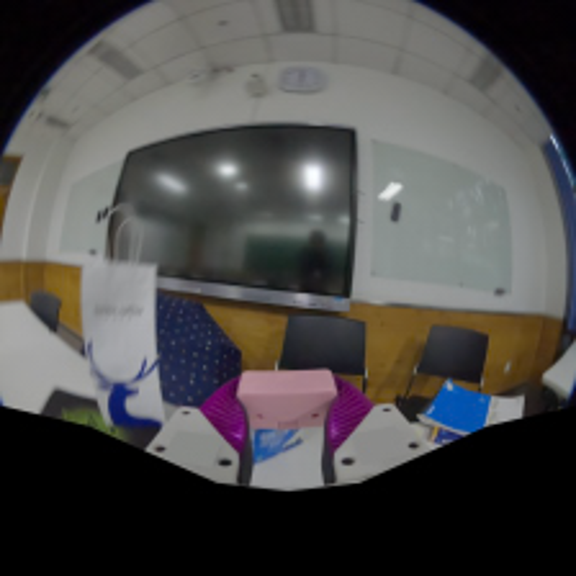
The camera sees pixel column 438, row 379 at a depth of 1346 millimeters.
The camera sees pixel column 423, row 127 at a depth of 1207 millimeters.
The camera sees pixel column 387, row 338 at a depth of 1340 millimeters.
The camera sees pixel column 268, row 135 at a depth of 1224 millimeters.
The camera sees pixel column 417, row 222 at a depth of 1274 millimeters.
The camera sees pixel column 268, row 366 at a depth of 1430 millimeters.
